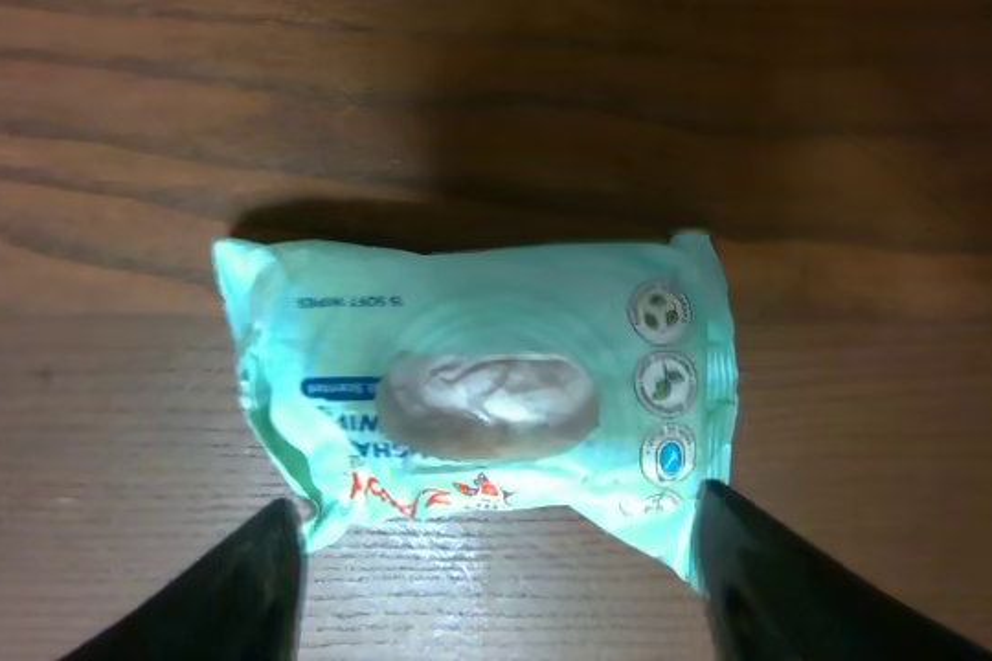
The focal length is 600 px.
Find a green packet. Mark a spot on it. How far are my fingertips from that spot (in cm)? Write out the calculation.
Where the fingertips would meet: at (483, 546), depth ≈ 9.5 cm
Green packet: at (586, 324), depth ≈ 12.6 cm
Forward = object depth - fingertip depth = 12.6 - 9.5 = 3.1 cm
Right of the fingertips ≈ 2.2 cm
Down from the fingertips ≈ -3.6 cm
Straight-line distance = √(forward² + right² + down²) = √(3.1² + 2.2² + (-3.6)²) = 5.2 cm
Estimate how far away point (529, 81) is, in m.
0.14
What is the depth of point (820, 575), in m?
0.07
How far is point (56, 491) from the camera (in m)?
0.16
